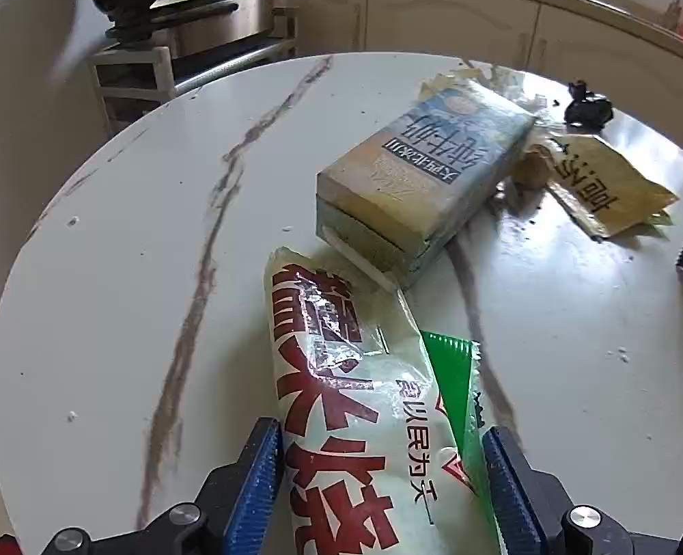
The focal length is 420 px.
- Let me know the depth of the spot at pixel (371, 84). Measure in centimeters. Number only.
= 42.9
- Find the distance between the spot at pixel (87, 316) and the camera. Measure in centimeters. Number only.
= 21.2
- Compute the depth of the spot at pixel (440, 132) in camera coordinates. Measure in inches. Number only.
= 7.8
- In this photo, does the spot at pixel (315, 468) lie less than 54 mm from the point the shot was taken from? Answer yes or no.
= no
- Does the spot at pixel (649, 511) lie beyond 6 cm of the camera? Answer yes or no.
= yes
